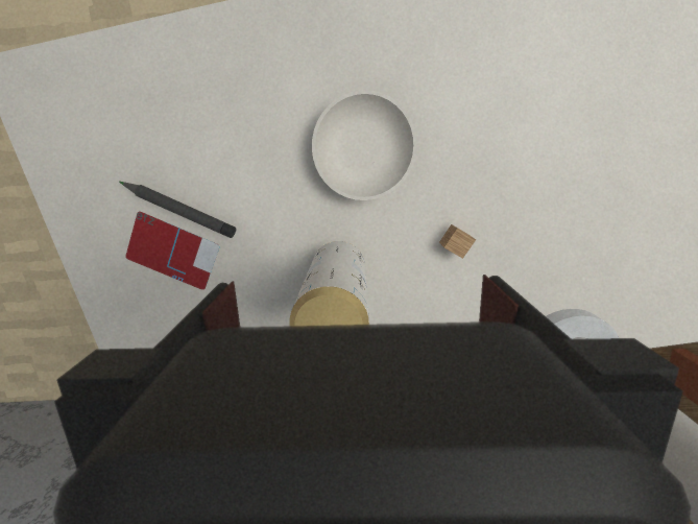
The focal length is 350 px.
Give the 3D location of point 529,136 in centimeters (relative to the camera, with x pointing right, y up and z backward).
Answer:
(16.3, 11.3, -31.8)

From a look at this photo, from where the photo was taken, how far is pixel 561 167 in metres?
0.325

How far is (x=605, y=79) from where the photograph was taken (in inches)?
11.95

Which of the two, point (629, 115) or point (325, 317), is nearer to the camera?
point (325, 317)

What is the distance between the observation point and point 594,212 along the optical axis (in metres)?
0.337

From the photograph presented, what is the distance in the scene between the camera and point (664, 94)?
0.306 metres

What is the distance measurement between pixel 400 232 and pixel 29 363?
445mm

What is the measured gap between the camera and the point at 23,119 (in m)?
0.324

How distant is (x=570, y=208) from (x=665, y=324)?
0.553 ft

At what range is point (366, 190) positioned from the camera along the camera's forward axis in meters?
0.321

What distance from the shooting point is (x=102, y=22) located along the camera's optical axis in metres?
0.300

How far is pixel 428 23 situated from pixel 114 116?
291 mm

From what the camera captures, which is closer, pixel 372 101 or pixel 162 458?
pixel 162 458

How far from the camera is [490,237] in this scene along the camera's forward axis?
0.346m

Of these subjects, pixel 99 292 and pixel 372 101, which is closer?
pixel 372 101

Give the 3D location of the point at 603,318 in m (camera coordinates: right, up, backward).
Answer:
(0.265, -0.059, -0.368)

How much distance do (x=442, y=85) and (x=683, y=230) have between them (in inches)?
10.69
